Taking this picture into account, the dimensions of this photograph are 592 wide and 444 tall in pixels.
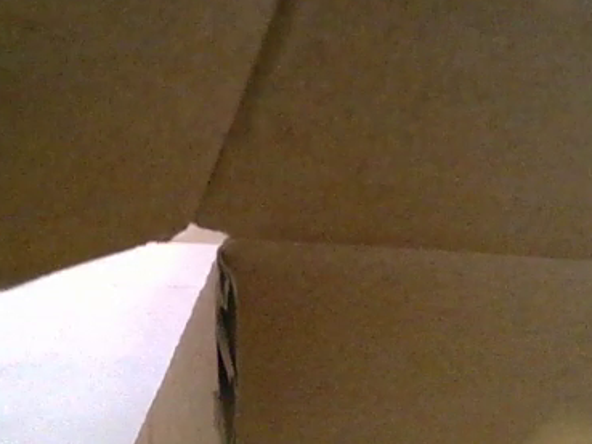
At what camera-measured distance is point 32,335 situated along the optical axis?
342 mm

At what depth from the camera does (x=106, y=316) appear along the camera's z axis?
377 millimetres

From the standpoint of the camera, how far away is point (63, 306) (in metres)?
0.374

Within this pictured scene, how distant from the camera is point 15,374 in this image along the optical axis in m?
0.309

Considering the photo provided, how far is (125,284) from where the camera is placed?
418mm

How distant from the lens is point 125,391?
320mm
